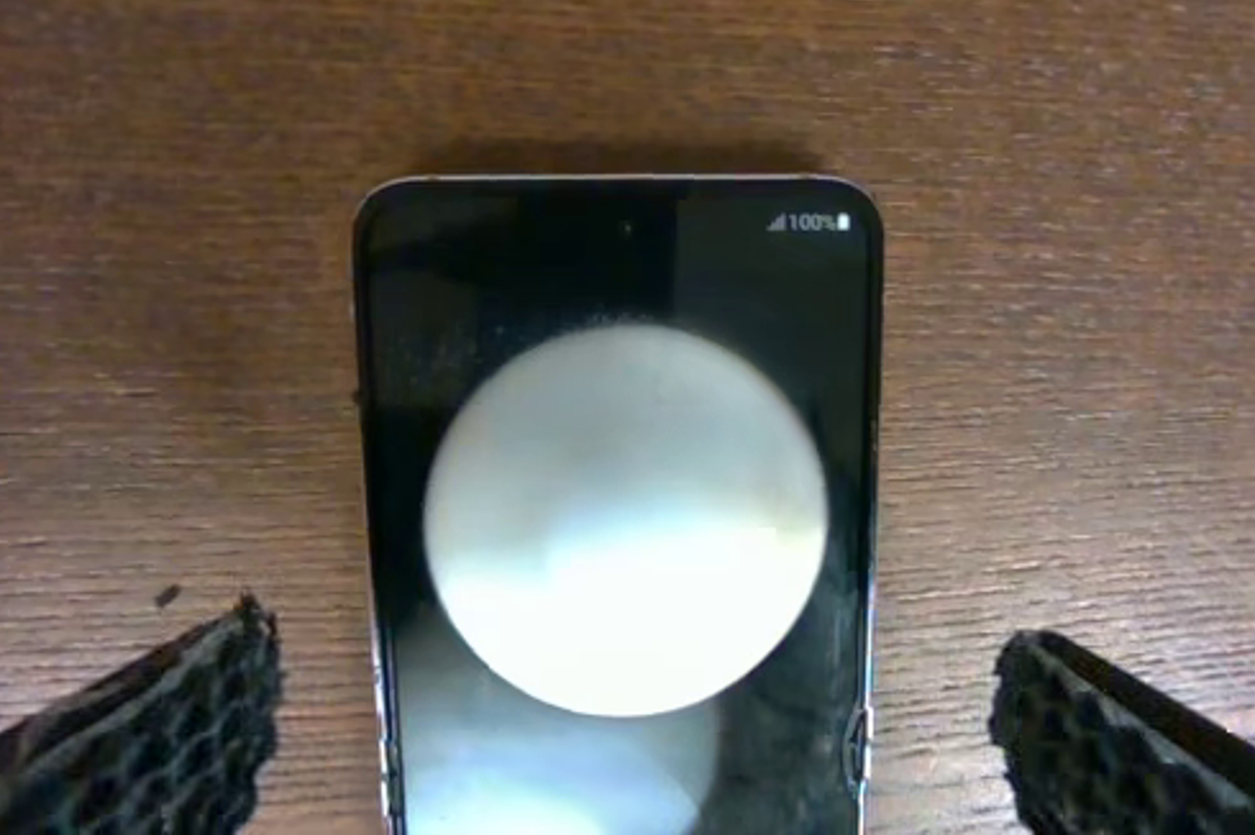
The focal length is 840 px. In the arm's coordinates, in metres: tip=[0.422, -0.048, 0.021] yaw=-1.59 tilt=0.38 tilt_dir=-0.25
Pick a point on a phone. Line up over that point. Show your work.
Phone: pixel (631, 721)
Where the gripper would land: (633, 601)
Gap right in the picture ≈ -0.001 m
Gap up in the picture ≈ -0.020 m
Picture right, in the arm's axes = (cos(yaw), sin(yaw)) = (cos(-1.59), sin(-1.59)) = (-0.019, -1.000)
Picture up, in the arm's axes = (-sin(yaw), cos(yaw)) = (1.000, -0.019)
Move = gap right · picture right + gap up · picture up = -0.001 · (-0.019, -1.000) + (-0.020) · (1.000, -0.019) = (-0.020, 0.001) m
Target = tip + move = (0.422, -0.048) + (-0.020, 0.001) = (0.402, -0.047) m
Distance to move = √((-0.020)² + 0.001²) = 0.02002 m
Lined up already (within 0.02 m)? 0.02002 ≥ 0.02, so no
